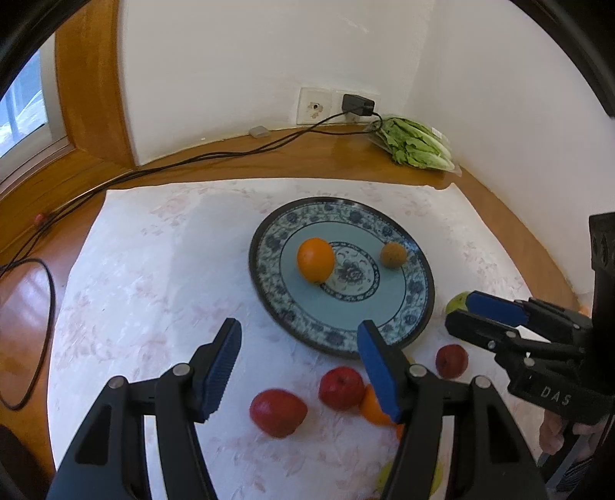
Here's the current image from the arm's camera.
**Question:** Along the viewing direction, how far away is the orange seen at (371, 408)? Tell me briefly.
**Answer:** Depth: 125 millimeters.

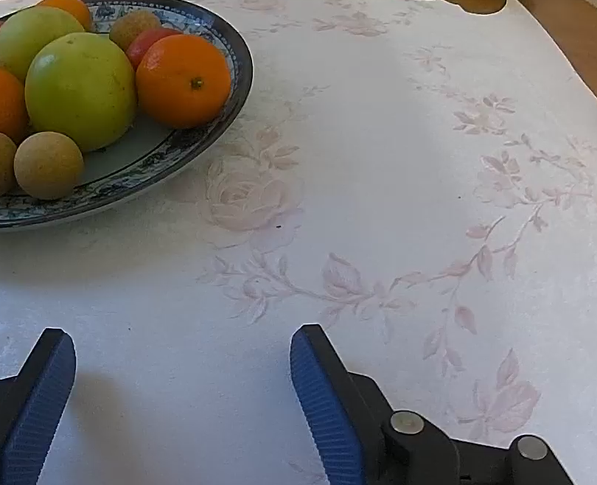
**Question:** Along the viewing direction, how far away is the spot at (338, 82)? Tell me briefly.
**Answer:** Depth: 215 millimeters.

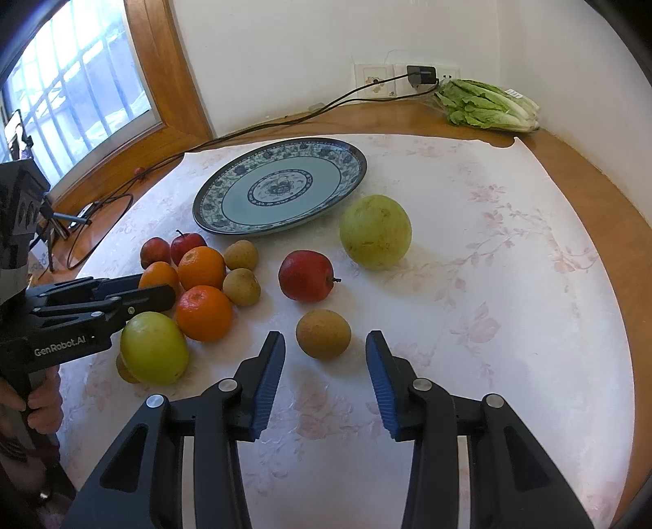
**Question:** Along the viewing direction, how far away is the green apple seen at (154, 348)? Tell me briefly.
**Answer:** Depth: 108 millimeters.

